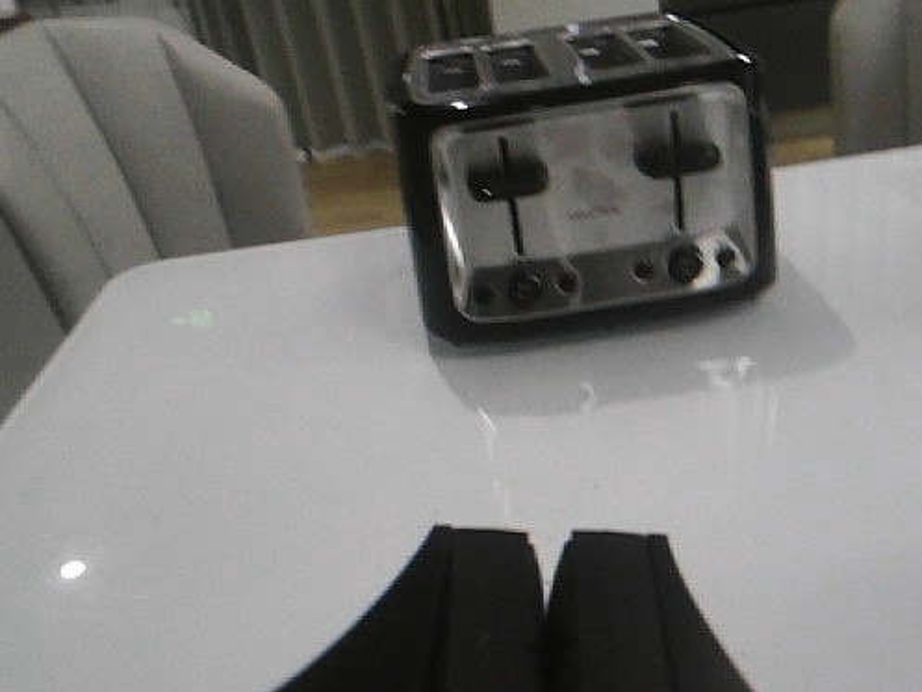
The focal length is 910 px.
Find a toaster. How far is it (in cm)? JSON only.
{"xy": [583, 160], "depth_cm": 61.0}
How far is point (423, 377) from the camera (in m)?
0.649
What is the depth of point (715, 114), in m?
0.604
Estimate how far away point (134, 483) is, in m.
0.571
